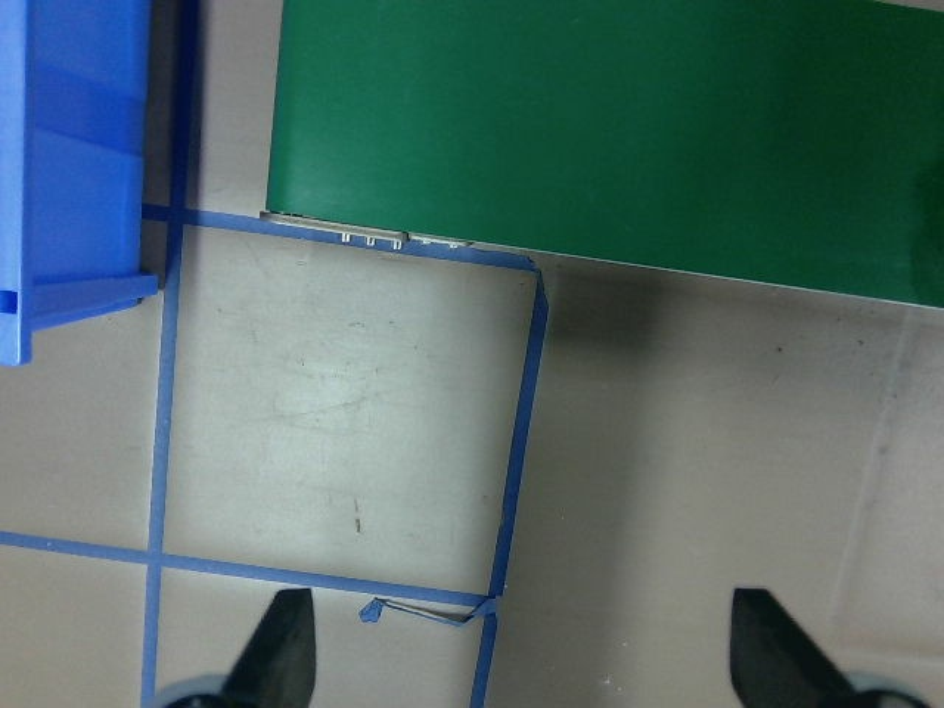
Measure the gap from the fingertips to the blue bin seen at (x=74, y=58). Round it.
Roughly 35 cm.
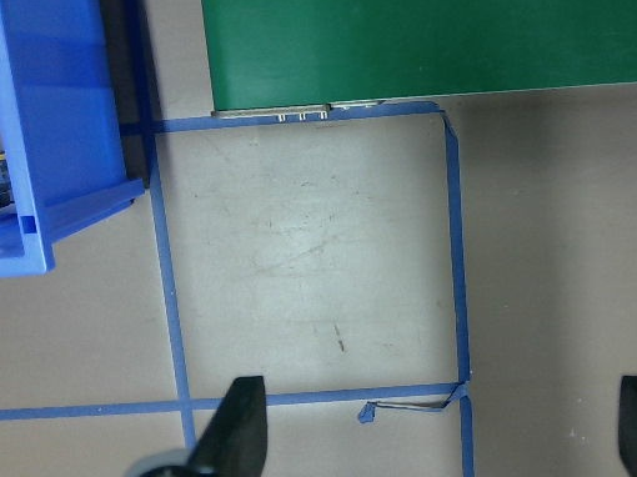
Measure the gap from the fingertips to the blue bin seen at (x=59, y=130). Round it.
Roughly 33 cm.
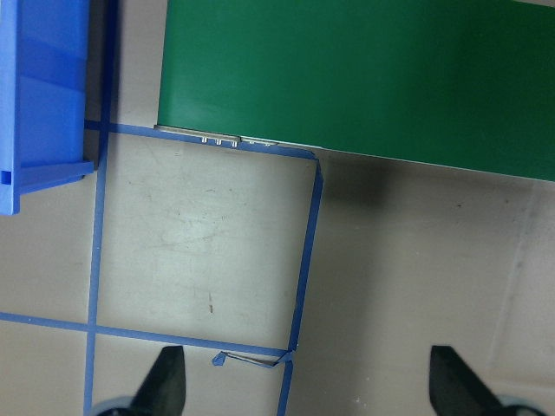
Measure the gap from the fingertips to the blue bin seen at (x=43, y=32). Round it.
Roughly 35 cm.
